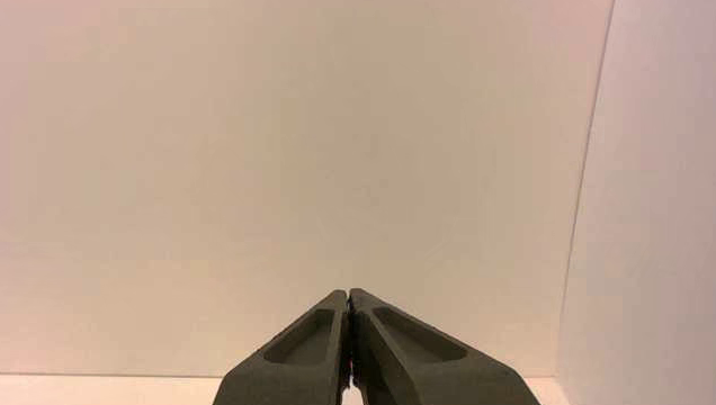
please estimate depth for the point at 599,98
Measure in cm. ~54.7 centimetres
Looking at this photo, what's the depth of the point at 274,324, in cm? ~61.4 centimetres
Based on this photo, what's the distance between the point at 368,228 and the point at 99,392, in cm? ~44.9 centimetres
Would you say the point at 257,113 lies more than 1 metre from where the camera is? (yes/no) no
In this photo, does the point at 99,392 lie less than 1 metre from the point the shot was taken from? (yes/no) yes
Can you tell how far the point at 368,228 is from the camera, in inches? ~22.6 inches
